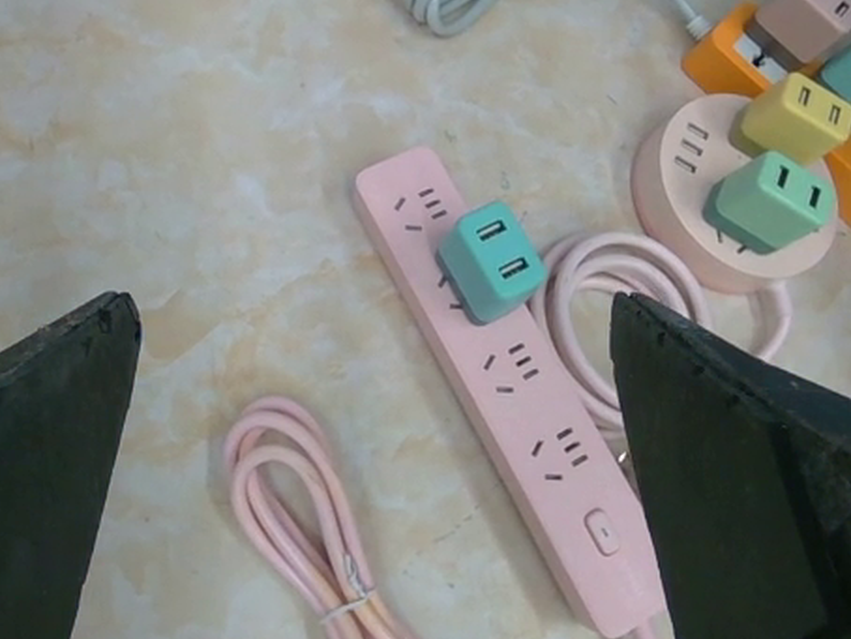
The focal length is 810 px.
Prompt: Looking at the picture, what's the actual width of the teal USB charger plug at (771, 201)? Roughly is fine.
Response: 5 centimeters

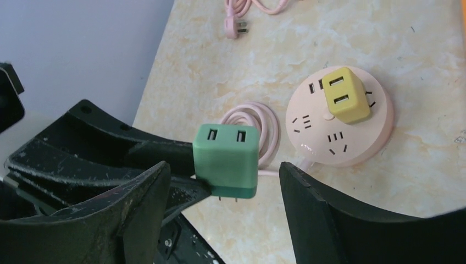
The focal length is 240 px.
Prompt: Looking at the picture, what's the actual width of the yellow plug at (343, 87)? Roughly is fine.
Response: 3 centimeters

